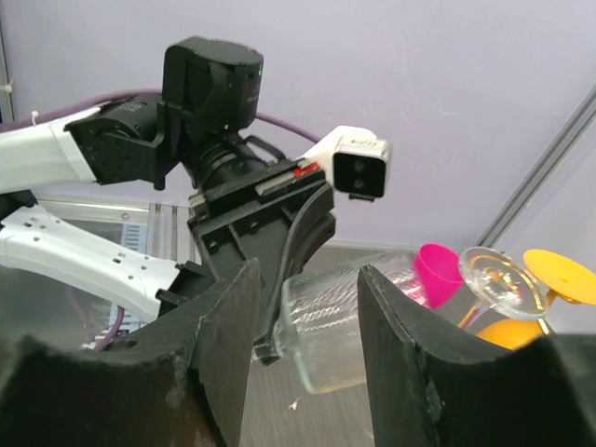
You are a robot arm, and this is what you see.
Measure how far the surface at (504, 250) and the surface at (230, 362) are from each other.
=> 104.4 centimeters
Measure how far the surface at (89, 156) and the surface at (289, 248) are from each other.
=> 20.2 centimeters
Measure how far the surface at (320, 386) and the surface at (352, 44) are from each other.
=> 56.9 centimeters
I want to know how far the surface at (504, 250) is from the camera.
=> 99.5 centimeters
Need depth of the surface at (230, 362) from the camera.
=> 10.2 centimeters
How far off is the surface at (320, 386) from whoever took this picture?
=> 20.7 centimeters
